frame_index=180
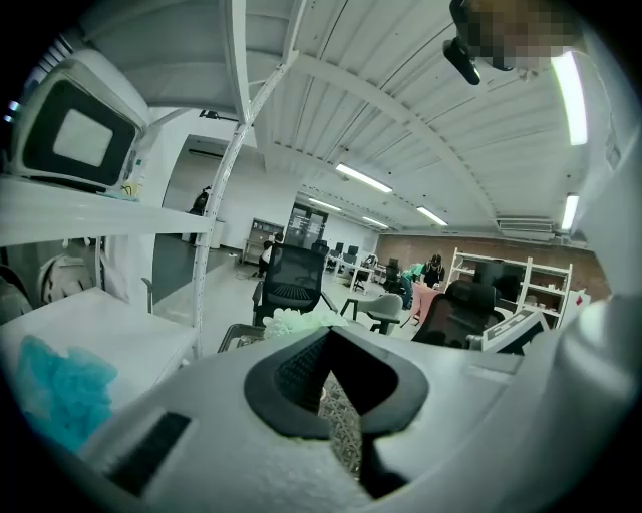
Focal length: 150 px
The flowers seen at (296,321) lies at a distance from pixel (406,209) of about 15.1 ft.
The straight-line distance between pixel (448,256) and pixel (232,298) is 17.4 ft.
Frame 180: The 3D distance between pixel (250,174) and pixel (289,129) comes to 6.5 ft.
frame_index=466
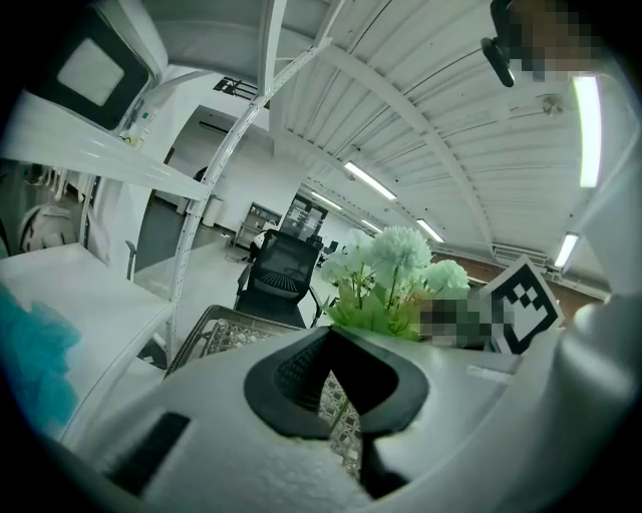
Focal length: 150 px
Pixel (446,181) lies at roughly 6.6 ft from the camera.
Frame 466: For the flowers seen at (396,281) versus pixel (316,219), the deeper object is pixel (316,219).
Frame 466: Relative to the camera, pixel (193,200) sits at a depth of 1.1 ft.
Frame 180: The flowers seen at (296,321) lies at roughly 0.7 ft from the camera.
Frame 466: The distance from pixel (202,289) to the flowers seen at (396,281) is 6.9 ft.
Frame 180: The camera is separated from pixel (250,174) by 11.9 ft.
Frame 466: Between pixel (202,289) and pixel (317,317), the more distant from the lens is pixel (202,289).
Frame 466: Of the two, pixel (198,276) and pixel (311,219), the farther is pixel (311,219).
